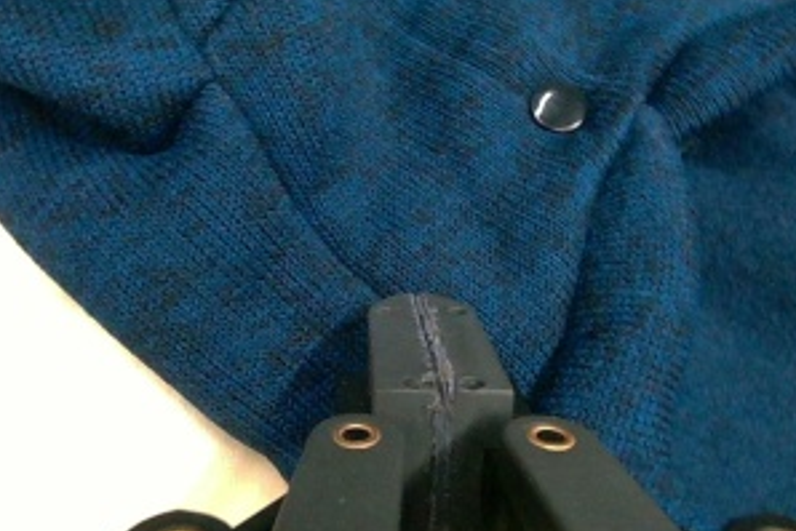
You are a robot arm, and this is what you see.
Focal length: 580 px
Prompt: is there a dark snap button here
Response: Yes

